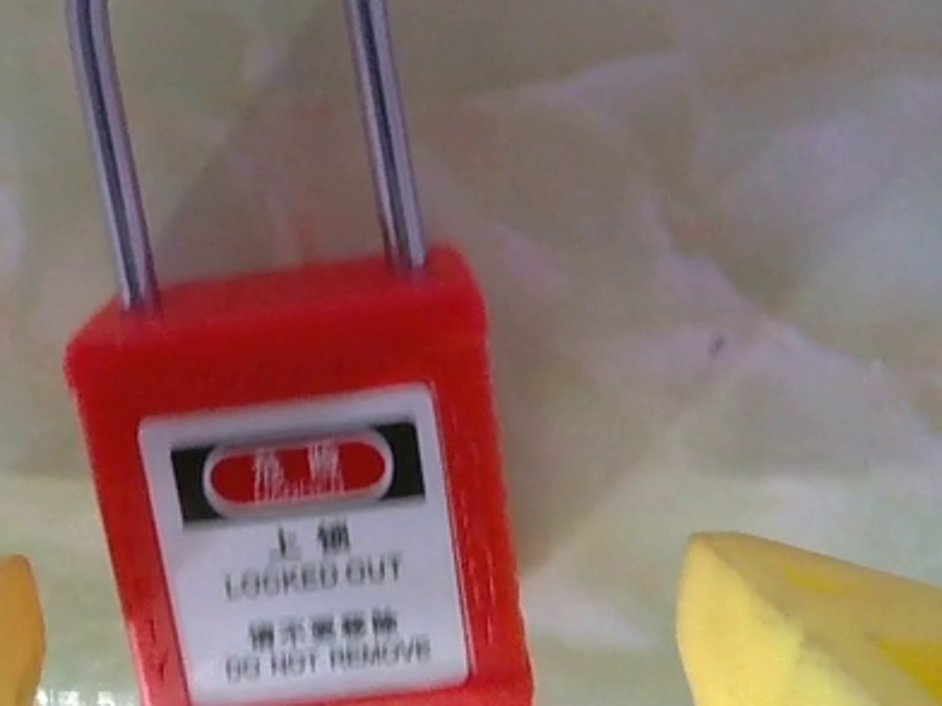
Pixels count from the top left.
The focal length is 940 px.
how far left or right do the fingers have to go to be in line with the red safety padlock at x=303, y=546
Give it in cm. left: 0.5
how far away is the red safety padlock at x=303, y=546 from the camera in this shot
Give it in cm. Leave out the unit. 8.7
